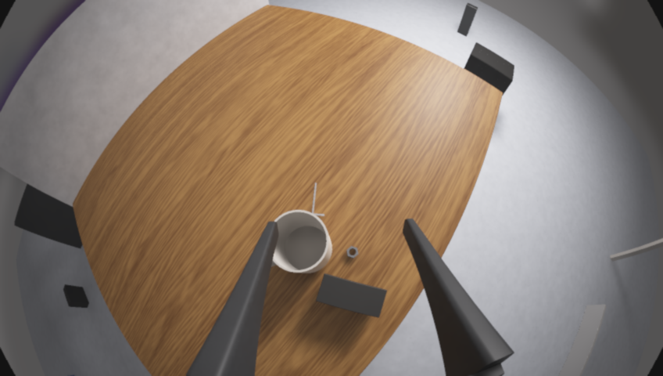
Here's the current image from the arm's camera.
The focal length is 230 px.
(1) Okay so which is closer to the fingers, the hex key @ 313,202 or the box @ 351,295?
Solution: box
(2) Okay so which is closer to the fingers, the mug @ 302,243 or the point at 231,213?
Solution: mug @ 302,243
(3) Okay so which is closer to the fingers, the point at 196,281 or the nut @ 355,249?
Solution: nut @ 355,249
(4) tcp to the point at 339,327 along the approach axis, how far
Measure in m.
Solution: 0.070
(5) To center the gripper's aim on the point at 339,327, which vertical direction in the camera picture?
Solution: down
